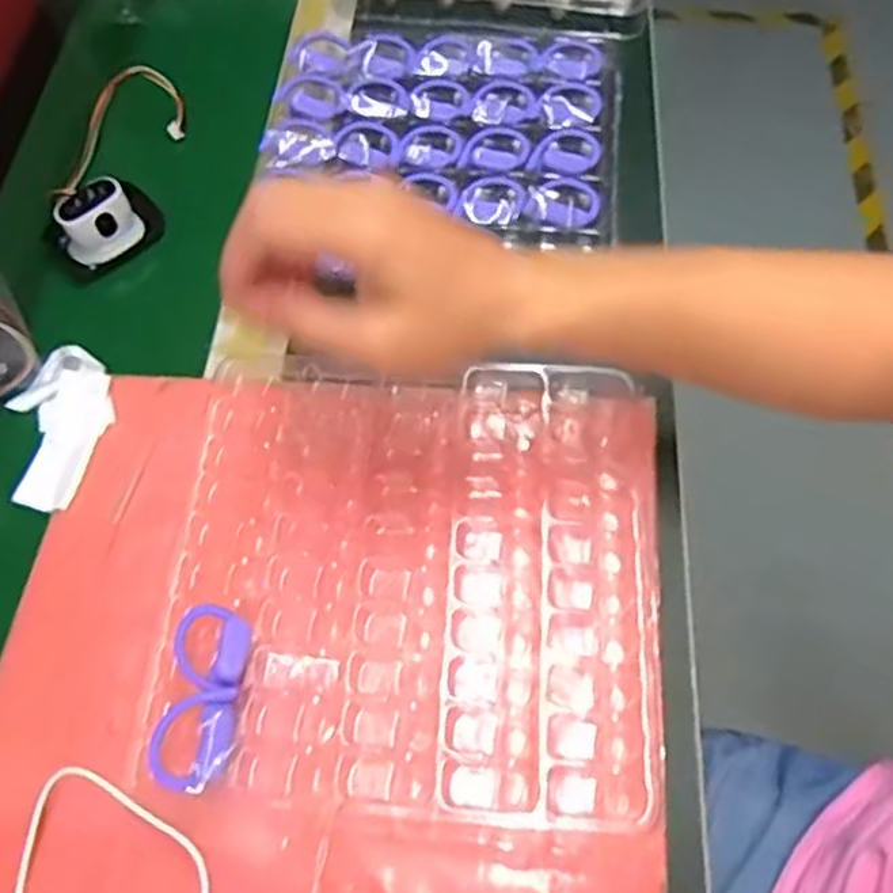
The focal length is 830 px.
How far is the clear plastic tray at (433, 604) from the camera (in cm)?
44.6
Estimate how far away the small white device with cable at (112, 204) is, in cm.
61.0
